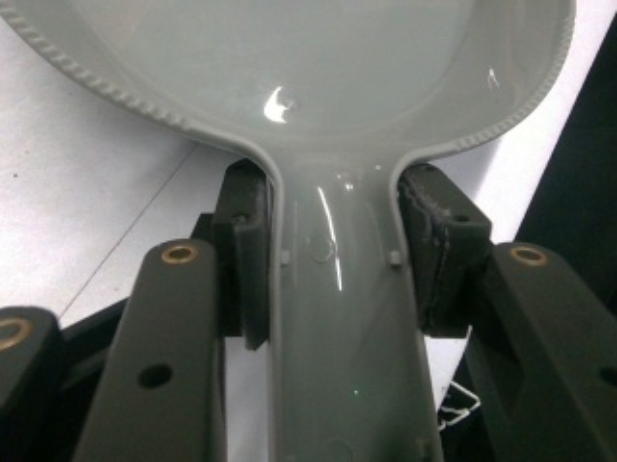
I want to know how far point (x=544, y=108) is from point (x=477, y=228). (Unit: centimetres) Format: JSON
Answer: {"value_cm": 11.8}
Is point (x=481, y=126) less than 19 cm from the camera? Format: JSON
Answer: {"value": true}
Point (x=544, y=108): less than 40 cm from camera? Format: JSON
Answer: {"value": true}
